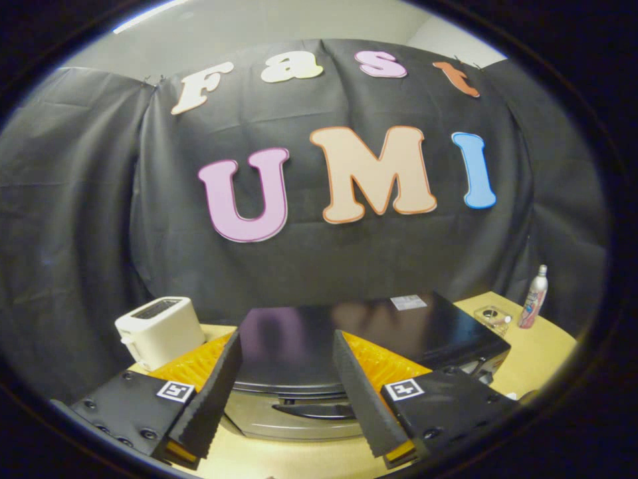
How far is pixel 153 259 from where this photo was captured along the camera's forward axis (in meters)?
0.65

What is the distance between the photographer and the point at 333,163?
1.951 ft

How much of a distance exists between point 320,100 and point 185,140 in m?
0.50

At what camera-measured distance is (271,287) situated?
64.2 centimetres

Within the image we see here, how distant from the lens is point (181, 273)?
651mm

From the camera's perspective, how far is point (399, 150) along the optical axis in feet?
1.93

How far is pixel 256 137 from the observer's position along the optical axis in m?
0.59

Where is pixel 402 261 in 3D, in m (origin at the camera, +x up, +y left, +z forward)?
(-0.072, -0.255, 0.626)

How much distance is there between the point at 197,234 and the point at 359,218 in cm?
51.4

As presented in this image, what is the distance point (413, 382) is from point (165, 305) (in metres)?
0.56

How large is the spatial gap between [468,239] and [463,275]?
14.1 centimetres

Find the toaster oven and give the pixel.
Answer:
(329, 333)

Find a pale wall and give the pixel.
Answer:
(290,22)

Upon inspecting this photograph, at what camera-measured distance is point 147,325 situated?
0.959 ft

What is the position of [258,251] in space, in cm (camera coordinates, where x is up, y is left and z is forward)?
(-3.9, 18.1, 63.1)

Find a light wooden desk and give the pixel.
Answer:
(534, 352)

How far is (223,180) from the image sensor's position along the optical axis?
0.61 metres
